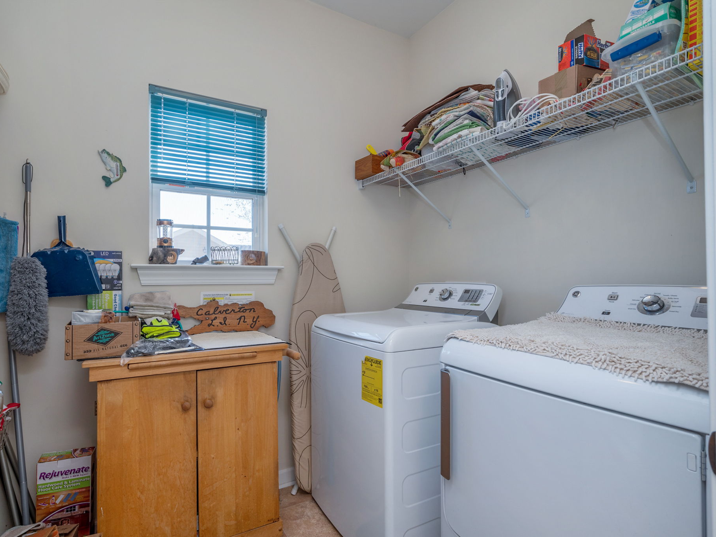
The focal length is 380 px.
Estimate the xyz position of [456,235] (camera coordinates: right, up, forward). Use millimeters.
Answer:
(586, 199, 2340)

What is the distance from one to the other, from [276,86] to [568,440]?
7.20ft

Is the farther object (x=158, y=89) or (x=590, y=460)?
(x=158, y=89)

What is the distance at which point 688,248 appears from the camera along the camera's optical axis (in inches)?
55.9

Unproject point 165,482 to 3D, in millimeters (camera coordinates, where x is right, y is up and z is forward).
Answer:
(-738, -818, 1434)

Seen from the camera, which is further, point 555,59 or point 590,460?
point 555,59

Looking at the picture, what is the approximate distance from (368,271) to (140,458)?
161cm

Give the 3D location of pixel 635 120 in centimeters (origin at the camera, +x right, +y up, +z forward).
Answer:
(109, 58, 156)

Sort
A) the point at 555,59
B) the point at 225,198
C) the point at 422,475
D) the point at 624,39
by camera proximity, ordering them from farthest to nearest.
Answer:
the point at 225,198 → the point at 555,59 → the point at 422,475 → the point at 624,39

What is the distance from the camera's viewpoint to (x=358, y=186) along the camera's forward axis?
252 centimetres

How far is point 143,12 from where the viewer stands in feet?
6.09

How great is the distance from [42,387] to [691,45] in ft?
8.53

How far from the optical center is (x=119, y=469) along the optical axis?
136cm

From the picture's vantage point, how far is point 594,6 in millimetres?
1664

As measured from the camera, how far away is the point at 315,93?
2.37m

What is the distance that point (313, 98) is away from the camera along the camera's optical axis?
236cm

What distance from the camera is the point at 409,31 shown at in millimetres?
2691

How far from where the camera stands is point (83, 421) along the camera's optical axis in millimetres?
1675

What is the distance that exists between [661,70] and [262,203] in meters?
1.81

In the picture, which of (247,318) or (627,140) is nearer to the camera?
(627,140)

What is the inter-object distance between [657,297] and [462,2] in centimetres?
200

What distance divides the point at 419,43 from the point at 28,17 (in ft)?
7.19

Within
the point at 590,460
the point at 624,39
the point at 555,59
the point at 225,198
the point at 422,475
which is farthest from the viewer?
the point at 225,198
